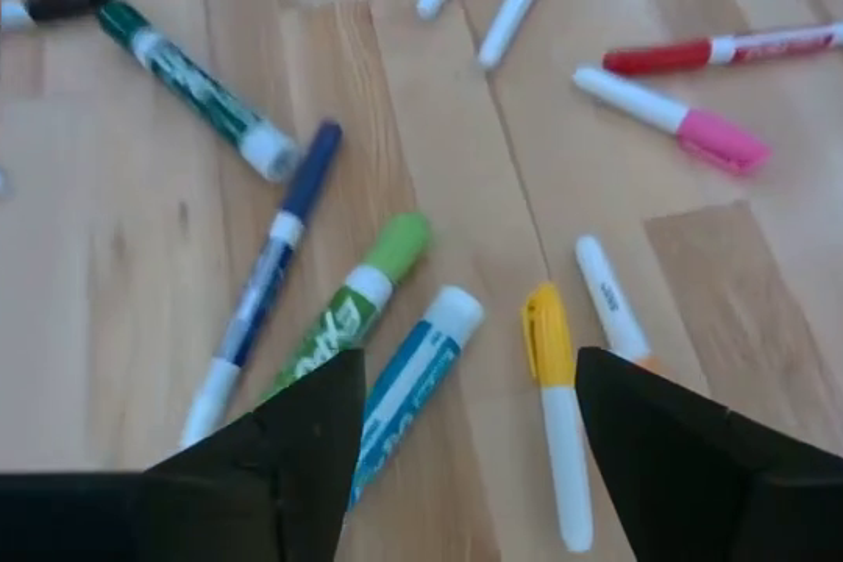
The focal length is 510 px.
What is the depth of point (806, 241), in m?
0.20
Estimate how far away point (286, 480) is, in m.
0.06
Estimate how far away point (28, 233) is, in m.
0.20
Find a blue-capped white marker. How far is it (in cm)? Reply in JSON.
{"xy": [417, 367], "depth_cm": 16.7}
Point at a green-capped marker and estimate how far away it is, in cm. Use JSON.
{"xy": [344, 322], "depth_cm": 17.1}
